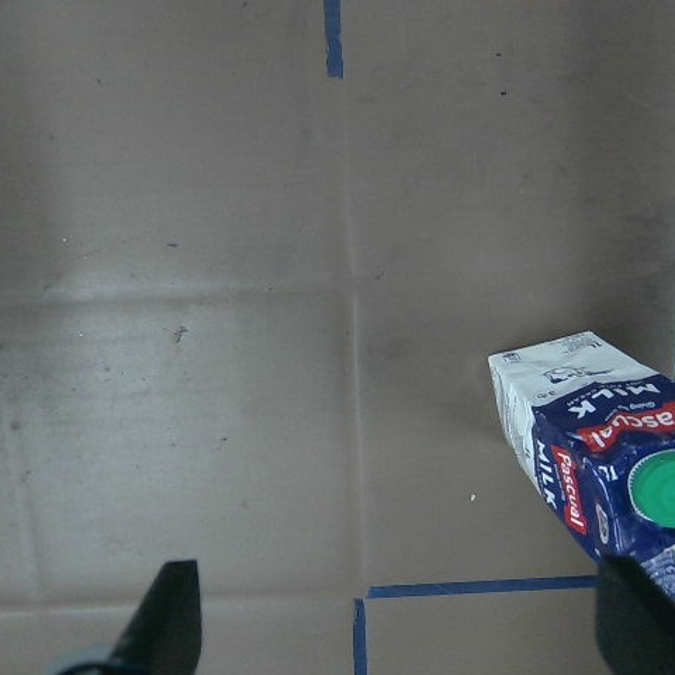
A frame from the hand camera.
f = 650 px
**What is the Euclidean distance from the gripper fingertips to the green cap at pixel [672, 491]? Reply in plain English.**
Straight-line range from the fingertips to the green cap at pixel [672, 491]: 6.8 inches.

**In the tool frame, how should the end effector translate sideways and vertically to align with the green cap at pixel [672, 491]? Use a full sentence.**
Aligning the claw with the green cap at pixel [672, 491] in the gripper frame takes 5.0 inches right and 0.8 inches down.

